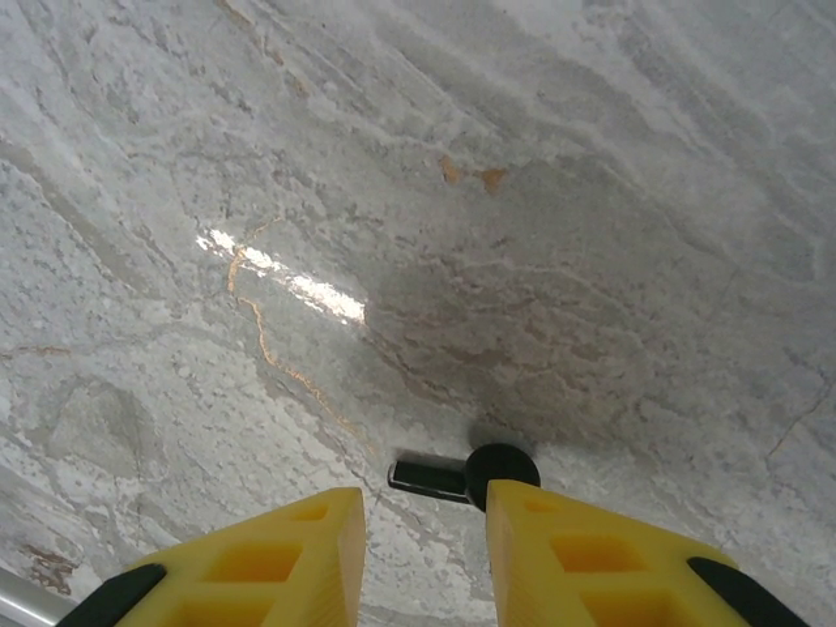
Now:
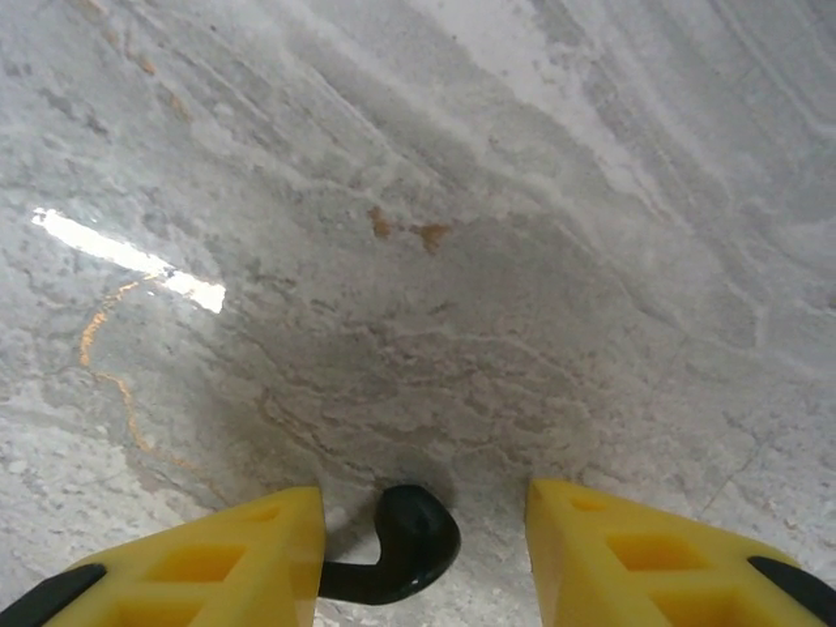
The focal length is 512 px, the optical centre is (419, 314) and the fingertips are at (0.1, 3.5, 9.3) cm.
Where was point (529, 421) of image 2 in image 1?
[585, 349]
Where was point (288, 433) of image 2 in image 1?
[377, 352]
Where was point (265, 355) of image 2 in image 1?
[360, 284]
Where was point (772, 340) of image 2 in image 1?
[831, 273]
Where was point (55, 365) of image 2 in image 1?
[211, 290]
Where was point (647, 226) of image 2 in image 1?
[688, 162]
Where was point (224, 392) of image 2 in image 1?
[328, 315]
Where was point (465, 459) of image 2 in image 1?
[527, 383]
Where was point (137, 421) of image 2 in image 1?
[265, 337]
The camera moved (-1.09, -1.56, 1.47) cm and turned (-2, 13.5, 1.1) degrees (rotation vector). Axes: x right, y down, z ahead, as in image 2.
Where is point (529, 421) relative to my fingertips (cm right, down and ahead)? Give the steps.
In image 1: (585, 349)
Lens distortion: small
With the camera's turn undone = (585, 349) rotated by (2, -13.5, -1.1) degrees = (459, 328)
Disparity in y = 328 − 421 = -93 px
Pixels from centre = 328 − 314 = 14 px
Depth = (focal length × move down − pixels from centre × move ahead) ÷ disparity = (512 × (-1.56) − 14 × 1.47) ÷ (-93) = (-798.72 − 20.58) ÷ (-93) = -819.3 ÷ (-93) = 8.8 cm
Right of the camera = (x − centre x) × depth ÷ focal length = (529 − 419) × 8.8 ÷ 512 = 1.9 cm
Down from the camera = (y − centre y) × depth ÷ focal length = (421 − 314) × 8.8 ÷ 512 = 1.8 cm
From the fingertips = (right, down, depth) − fingertips = (1.9, 1.8, 8.8) − (0.1, 3.5, 9.3) = (1.8, -1.7, -0.5) cm
Between the fingers? maybe
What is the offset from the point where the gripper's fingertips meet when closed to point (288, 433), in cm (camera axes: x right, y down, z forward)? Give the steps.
In image 1: (377, 352)
Lens distortion: small
With the camera's turn undone = (377, 352) rotated by (2, -13.5, -1.1) degrees = (252, 337)
Disparity in y = 337 − 433 = -96 px
Pixels from centre = 337 − 314 = 23 px
Depth = (focal length × move down − pixels from centre × move ahead) ÷ disparity = (512 × (-1.56) − 23 × 1.47) ÷ (-96) = (-798.72 − 33.81) ÷ (-96) = -832.53 ÷ (-96) = 8.7 cm
Right of the camera = (x − centre x) × depth ÷ focal length = (288 − 419) × 8.7 ÷ 512 = -2.2 cm
Down from the camera = (y − centre y) × depth ÷ focal length = (433 − 314) × 8.7 ÷ 512 = 2.0 cm
From the fingertips = (right, down, depth) − fingertips = (-2.2, 2.0, 8.7) − (0.1, 3.5, 9.3) = (-2.3, -1.5, -0.6) cm
Between the fingers? maybe
